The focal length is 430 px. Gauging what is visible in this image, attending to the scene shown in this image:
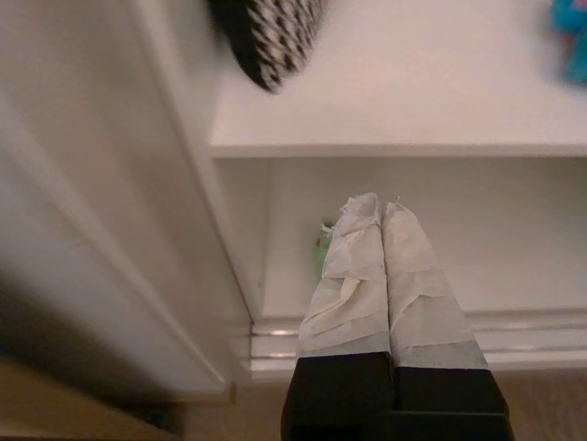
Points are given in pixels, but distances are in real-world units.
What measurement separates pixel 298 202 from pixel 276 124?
1.575 feet

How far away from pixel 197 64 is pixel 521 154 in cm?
31.4

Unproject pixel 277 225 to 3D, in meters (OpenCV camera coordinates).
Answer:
(-0.030, 0.010, 0.865)

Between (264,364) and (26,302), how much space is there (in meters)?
0.439

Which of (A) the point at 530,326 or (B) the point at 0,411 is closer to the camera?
(B) the point at 0,411

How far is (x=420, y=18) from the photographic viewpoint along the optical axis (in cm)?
50.5

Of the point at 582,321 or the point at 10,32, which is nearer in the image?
the point at 10,32

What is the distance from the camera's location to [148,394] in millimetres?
705

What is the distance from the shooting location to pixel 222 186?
460mm

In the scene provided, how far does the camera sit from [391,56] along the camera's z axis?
0.469m

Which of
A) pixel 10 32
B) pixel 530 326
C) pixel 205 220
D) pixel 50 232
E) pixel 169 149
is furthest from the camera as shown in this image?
pixel 530 326

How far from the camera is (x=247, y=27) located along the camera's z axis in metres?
0.399

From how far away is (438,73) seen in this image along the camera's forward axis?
451 mm

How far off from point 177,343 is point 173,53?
0.335 m

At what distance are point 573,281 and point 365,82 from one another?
631 millimetres

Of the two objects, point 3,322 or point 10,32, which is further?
point 3,322

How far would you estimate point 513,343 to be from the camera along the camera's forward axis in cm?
73.3

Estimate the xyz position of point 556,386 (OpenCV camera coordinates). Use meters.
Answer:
(0.486, 0.306, 0.745)

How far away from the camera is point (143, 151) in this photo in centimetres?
33.5

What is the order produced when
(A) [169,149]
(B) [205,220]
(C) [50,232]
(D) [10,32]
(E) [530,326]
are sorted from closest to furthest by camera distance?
(D) [10,32], (C) [50,232], (A) [169,149], (B) [205,220], (E) [530,326]

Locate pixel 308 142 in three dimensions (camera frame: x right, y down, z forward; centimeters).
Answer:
(1.4, -7.3, 40.5)

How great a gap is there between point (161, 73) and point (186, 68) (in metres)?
0.020

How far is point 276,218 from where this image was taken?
0.873 meters
